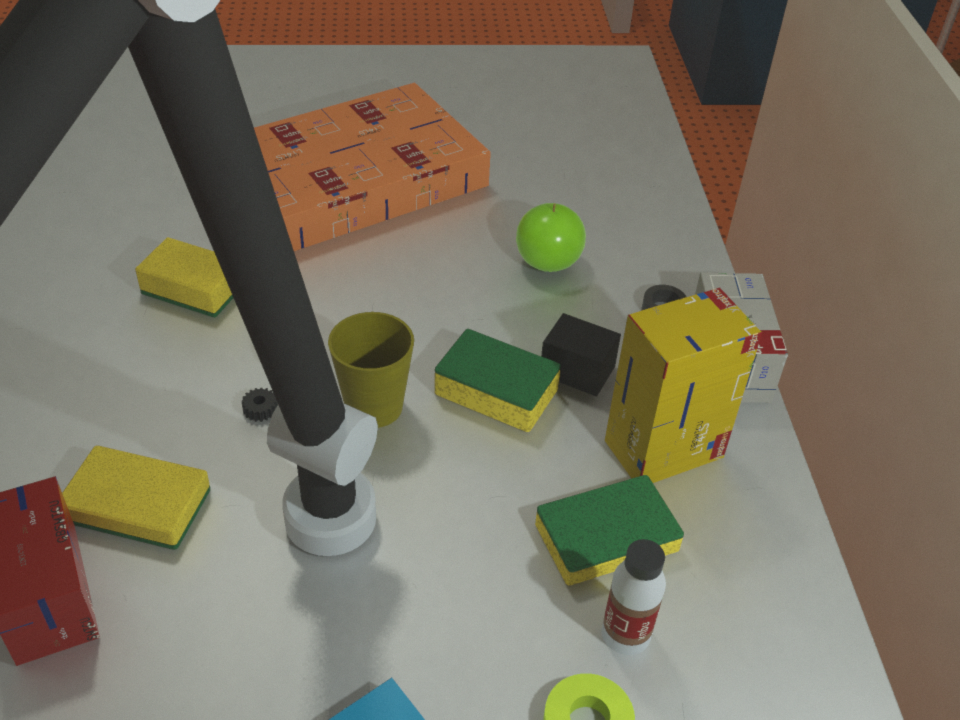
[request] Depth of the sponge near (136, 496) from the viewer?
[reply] 0.96 meters
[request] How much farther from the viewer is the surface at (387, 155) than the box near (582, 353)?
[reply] 0.23 meters
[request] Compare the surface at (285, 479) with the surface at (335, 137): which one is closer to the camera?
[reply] the surface at (285, 479)
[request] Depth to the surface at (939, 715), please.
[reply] 1.22 meters
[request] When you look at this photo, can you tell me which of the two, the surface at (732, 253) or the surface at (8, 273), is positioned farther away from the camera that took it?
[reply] the surface at (732, 253)
